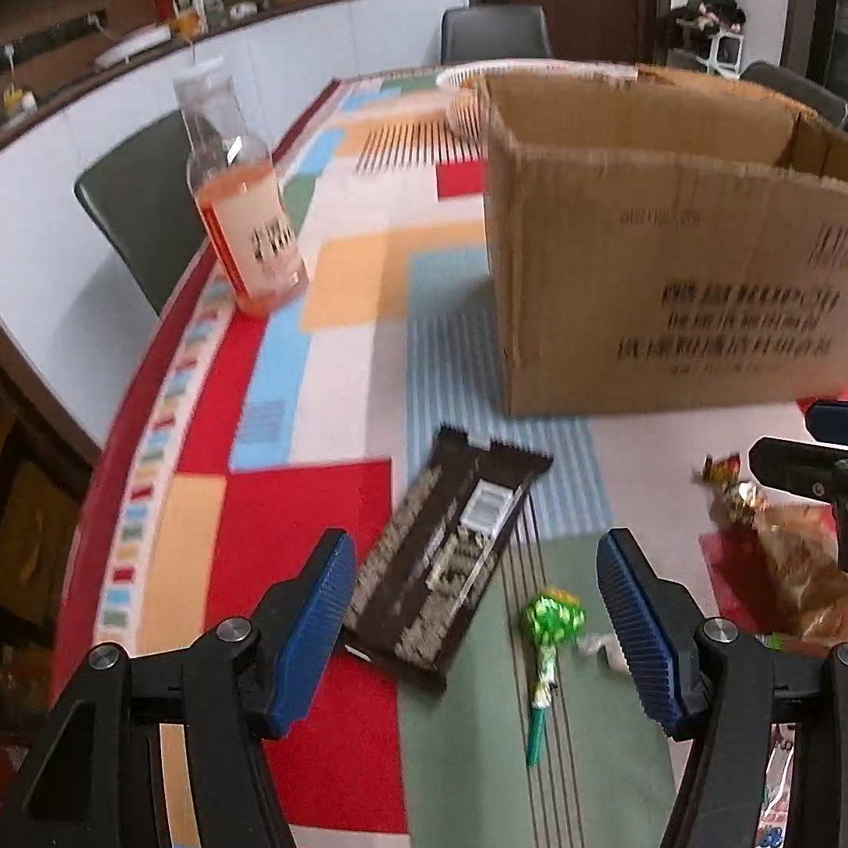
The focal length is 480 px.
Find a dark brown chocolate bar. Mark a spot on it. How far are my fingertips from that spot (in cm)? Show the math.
Where the fingertips would meet: at (475, 540), depth ~ 13.1 cm
Dark brown chocolate bar: at (424, 579), depth ~ 19.4 cm
Ahead = object depth - fingertip depth = 19.4 - 13.1 = 6.3 cm
Right of the fingertips ~ -2.2 cm
Down from the fingertips ~ 3.5 cm
Straight-line distance = sqrt(ahead**2 + right**2 + down**2) = sqrt(6.3**2 + (-2.2)**2 + 3.5**2) = 7.5 cm
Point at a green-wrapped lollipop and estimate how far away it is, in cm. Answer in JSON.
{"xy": [553, 618], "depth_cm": 17.5}
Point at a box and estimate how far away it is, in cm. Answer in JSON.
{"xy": [696, 242], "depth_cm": 16.7}
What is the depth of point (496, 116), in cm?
17.1
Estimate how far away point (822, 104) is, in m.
0.558
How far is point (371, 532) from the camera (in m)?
0.226
